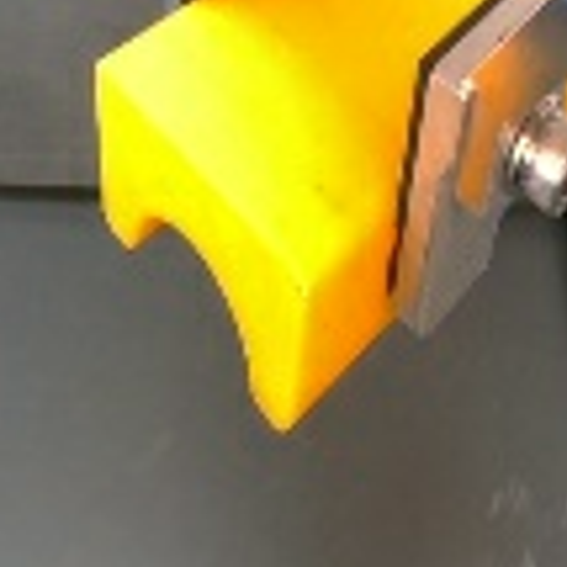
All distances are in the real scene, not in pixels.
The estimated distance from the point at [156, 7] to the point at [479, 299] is 163 mm.
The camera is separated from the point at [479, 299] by 351 mm.
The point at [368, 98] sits 133 mm from the camera.
